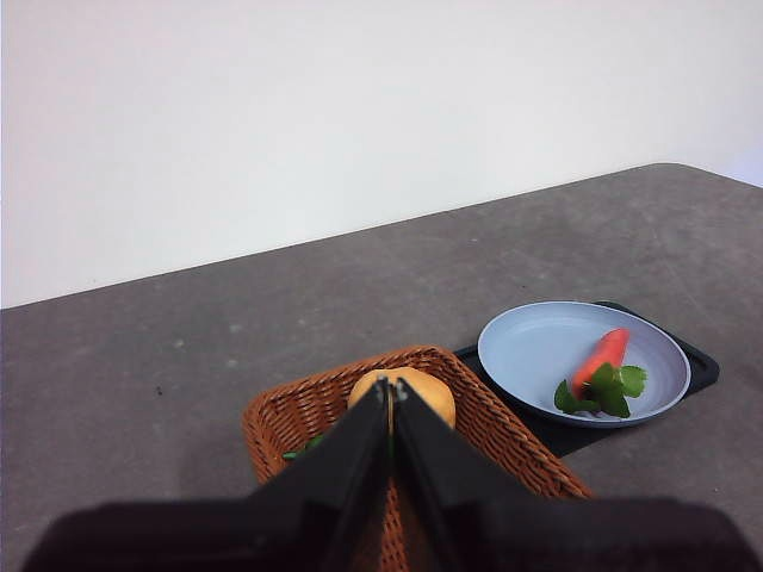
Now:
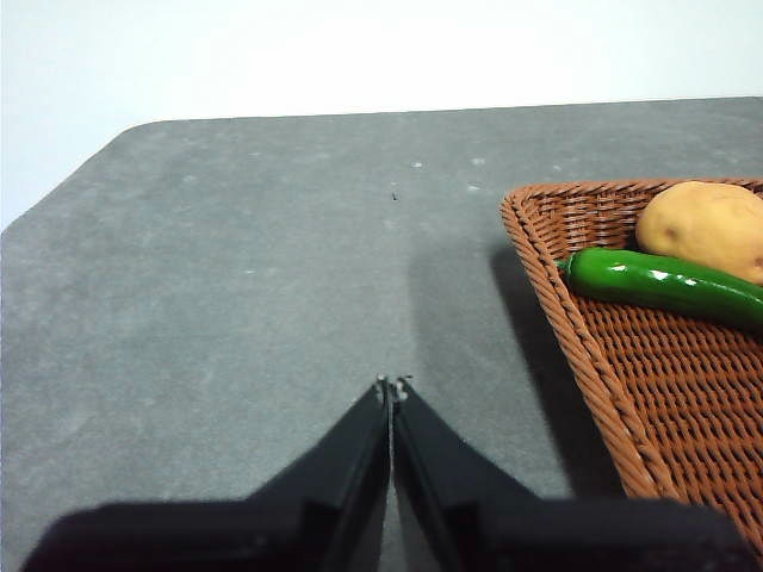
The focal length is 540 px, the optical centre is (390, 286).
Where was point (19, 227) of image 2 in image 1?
out of view
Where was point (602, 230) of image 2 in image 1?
[329, 410]
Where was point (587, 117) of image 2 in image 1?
[324, 255]
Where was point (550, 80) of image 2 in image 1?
[289, 225]
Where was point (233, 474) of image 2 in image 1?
out of view
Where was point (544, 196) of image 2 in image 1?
[277, 399]
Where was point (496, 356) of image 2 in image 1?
hidden
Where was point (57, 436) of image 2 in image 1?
out of view
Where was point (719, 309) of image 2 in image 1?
hidden
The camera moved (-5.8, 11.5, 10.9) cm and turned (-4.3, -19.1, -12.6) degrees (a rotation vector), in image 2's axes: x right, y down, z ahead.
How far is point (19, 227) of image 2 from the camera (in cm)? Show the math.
Match in image 1: out of view, so can't triangulate
Depth ≈ 47.9 cm
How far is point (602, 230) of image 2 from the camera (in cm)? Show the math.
Match in image 1: (329, 410)
Lens distortion: small
Without the rotation = (329, 410) rotated by (4.3, 19.1, 12.6) degrees = (488, 373)
Shift in y = 373 - 230 = 143 px
Pixels from centre = 373 - 286 = 87 px
Depth = (focal length × move down - pixels from centre × move ahead) / shift = (540 × 11.5 - 87 × 10.9) / 143 = (6210 - 948.3) / 143 = 5261.7 / 143 = 36.8 cm
